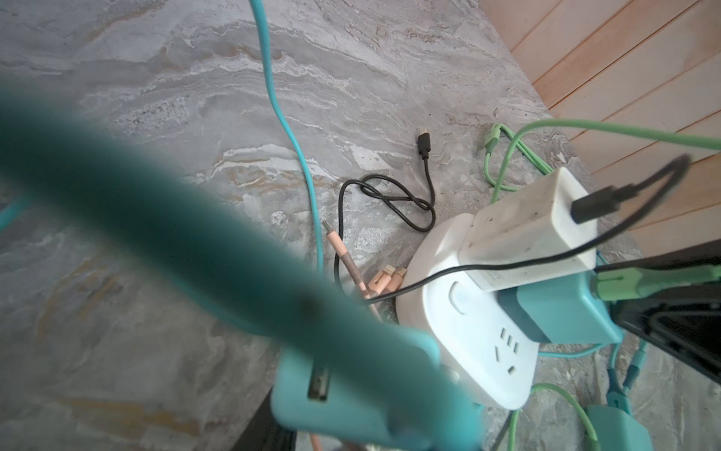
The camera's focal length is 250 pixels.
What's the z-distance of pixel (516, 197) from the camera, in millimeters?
144mm
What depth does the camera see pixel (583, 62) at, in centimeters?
43.0cm
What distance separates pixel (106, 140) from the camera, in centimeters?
12.4cm
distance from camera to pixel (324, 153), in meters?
0.182m
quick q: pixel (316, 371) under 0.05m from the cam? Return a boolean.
false
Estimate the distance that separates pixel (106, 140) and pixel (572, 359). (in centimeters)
37.3cm
